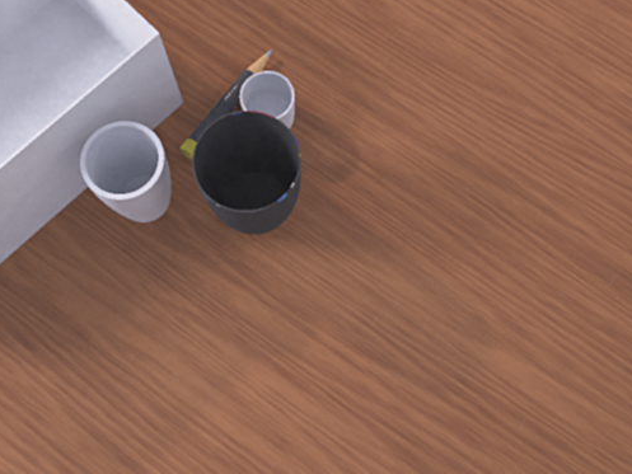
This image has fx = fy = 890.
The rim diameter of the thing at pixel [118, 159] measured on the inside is 0.066 meters.
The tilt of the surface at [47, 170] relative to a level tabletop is 90°.
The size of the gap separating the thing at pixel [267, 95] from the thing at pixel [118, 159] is 0.093 meters.
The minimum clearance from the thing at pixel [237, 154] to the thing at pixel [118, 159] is 0.028 meters.
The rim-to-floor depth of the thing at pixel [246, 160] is 0.118 meters.
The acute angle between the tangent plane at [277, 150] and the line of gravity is 7°.
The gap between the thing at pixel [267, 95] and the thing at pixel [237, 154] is 0.026 meters.
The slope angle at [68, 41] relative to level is 0°.
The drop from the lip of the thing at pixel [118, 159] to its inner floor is 0.104 meters.
